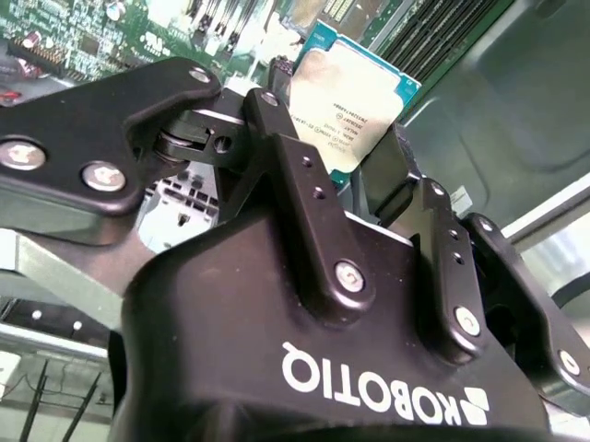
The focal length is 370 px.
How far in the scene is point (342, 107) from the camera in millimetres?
130

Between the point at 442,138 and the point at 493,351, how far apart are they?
190mm

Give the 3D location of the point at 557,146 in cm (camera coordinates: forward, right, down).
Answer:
(16.5, 11.9, -3.3)

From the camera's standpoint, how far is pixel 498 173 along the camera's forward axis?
188 mm

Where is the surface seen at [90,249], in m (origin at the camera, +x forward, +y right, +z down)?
(0.061, -0.034, 0.005)

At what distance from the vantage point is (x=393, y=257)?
8.3cm

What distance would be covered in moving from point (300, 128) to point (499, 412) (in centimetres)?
10.1

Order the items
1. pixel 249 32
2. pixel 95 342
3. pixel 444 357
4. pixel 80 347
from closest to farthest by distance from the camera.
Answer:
pixel 444 357 < pixel 249 32 < pixel 80 347 < pixel 95 342

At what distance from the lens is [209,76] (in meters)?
0.098

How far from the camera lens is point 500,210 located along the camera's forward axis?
0.177m

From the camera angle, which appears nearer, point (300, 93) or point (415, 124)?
point (300, 93)

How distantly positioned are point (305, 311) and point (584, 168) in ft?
0.486

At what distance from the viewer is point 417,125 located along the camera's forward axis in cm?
26.9

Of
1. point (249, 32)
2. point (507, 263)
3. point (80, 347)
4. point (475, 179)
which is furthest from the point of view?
point (80, 347)

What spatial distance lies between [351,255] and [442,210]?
46 millimetres

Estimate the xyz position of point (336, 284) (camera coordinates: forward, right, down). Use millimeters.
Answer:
(59, 7, 10)

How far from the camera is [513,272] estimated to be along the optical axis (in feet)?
0.315

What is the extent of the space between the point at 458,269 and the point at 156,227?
0.753 feet

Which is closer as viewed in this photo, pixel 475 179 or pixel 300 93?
pixel 300 93

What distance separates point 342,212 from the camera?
0.074 m

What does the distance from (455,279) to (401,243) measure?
0.054 ft

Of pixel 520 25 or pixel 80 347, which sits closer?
pixel 520 25

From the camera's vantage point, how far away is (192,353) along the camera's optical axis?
48 mm
